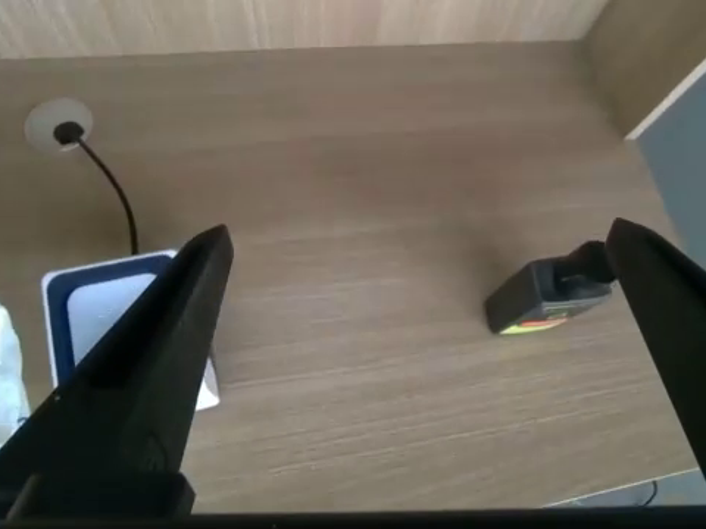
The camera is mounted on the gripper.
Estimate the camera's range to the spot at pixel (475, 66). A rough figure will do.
Somewhere near 22 inches.
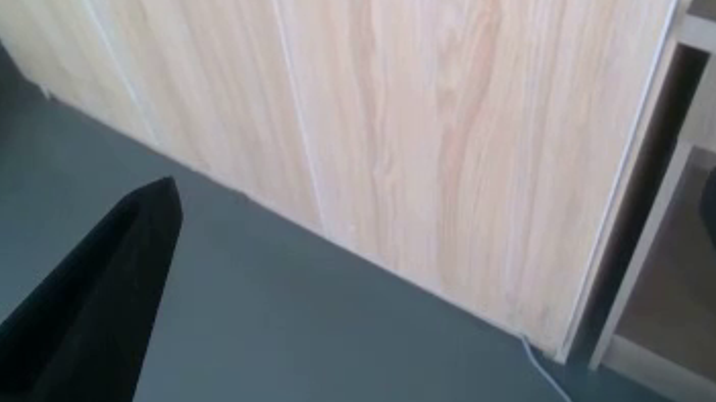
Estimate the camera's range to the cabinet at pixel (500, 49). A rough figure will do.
Somewhere near 26 inches.
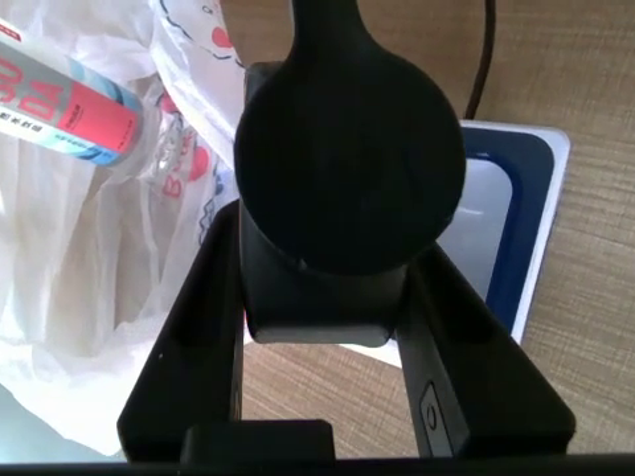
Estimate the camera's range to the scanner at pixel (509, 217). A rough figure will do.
Somewhere near 7 inches.
